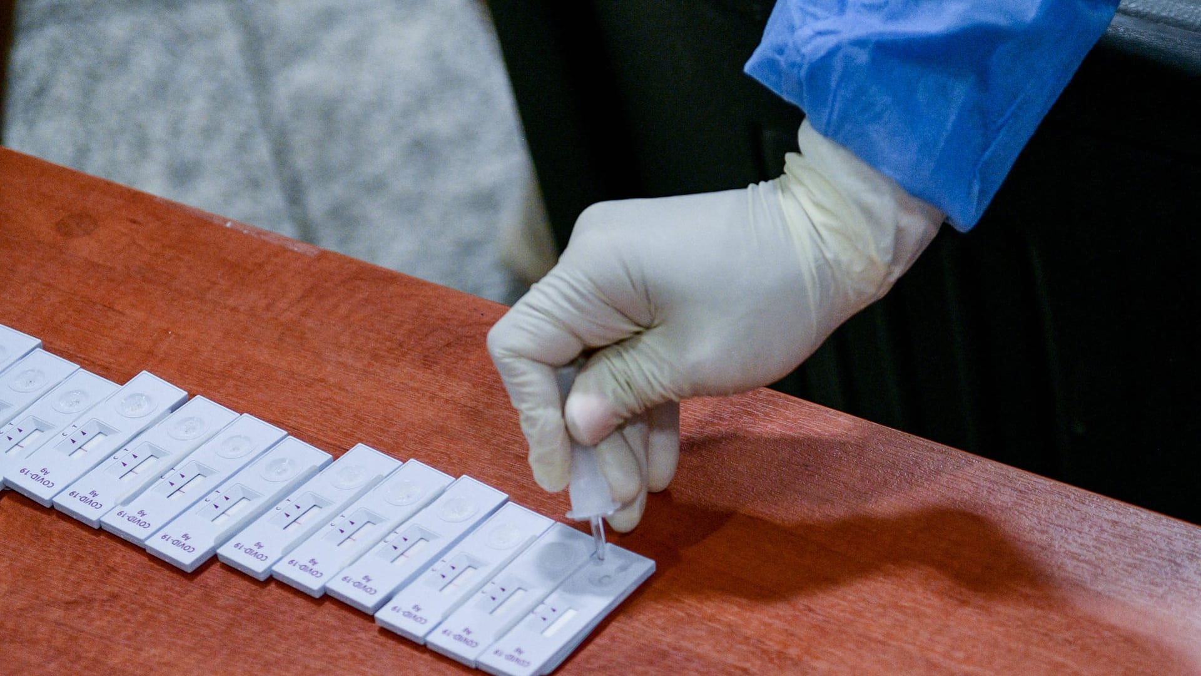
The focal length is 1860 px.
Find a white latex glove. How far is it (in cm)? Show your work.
Position in the image: (697, 308)
Edge pixels: (524, 416), (895, 182)
Span in pixels = √((895 − 524)² + (416 − 182)²) = 439 px
Physical span ≈ 14.9 cm
Distance = focal length × physical span ÷ span in pixels = 1860 × 14.9 ÷ 439 = 63.1 cm
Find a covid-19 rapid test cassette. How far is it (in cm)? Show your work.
Position in the image: (236, 504)
Edge pixels: (159, 557), (315, 449)
Span in pixels = √((315 − 159)² + (557 − 449)²) = 190 px
Physical span ≈ 6.8 cm
Distance = focal length × physical span ÷ span in pixels = 1860 × 6.8 ÷ 190 = 66.6 cm
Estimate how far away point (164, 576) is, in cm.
64.8
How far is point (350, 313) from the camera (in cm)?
75.9
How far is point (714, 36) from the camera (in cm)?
85.6
